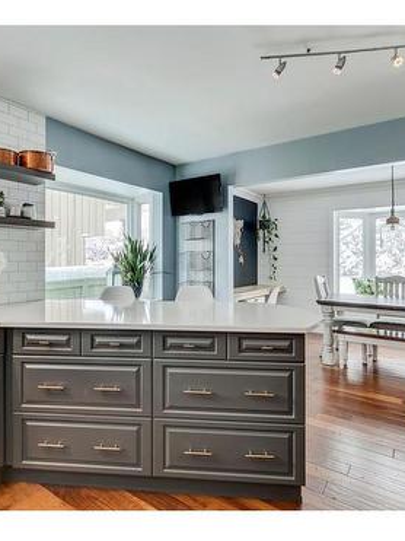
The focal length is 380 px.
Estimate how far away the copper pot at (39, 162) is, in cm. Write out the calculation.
Edges: (19, 157), (54, 162)
Physical span ~ 25.2 cm
Apparent span = sqrt((54 - 19)**2 + (162 - 157)**2) = 35 px
Distance = focal length * physical span / apparent span = 380 * 25.2 / 35 = 273.6 cm
